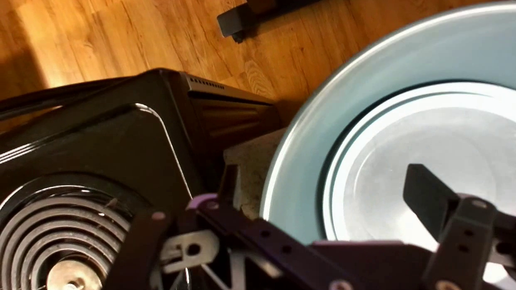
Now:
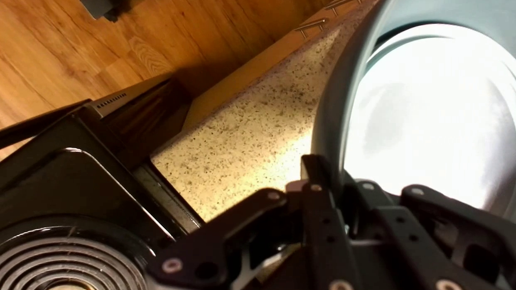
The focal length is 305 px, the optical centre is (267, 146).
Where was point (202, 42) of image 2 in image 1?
[312, 79]
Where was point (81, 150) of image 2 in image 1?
[154, 112]
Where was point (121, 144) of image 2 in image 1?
[198, 124]
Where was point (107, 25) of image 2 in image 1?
[231, 44]
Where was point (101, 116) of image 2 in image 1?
[190, 89]
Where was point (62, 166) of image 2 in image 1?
[130, 124]
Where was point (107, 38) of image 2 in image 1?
[228, 56]
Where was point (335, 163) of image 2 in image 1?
moved
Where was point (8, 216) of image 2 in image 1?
[62, 162]
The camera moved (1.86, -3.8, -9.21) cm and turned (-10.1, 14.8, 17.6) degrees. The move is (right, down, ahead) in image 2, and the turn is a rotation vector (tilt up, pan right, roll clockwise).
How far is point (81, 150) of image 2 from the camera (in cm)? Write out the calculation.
Match in image 1: (154, 112)
Lens distortion: small
Without the rotation = (154, 112) rotated by (10.1, -14.8, -17.6) degrees = (33, 104)
Shift in x = 33 − 81 = -48 px
Pixels from centre = 33 − 267 = -234 px
Depth = (focal length × move right − pixels from centre × move ahead) / shift = (305 × 1.86 − (-234) × (-9.21)) / (-48) = (567.3 − 2155.14) / (-48) = -1587.84 / (-48) = 33.1 cm
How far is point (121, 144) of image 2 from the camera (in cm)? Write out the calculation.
Match in image 1: (198, 124)
Lens distortion: small
Without the rotation = (198, 124) rotated by (10.1, -14.8, -17.6) degrees = (93, 102)
Shift in y = 102 − 144 = -42 px
Pixels from centre = 102 − 146 = -44 px
Depth = (focal length × move down − pixels from centre × move ahead) / shift = (305 × (-3.8) − (-44) × (-9.21)) / (-42) = (-1159 − 405.24) / (-42) = -1564.24 / (-42) = 37.2 cm
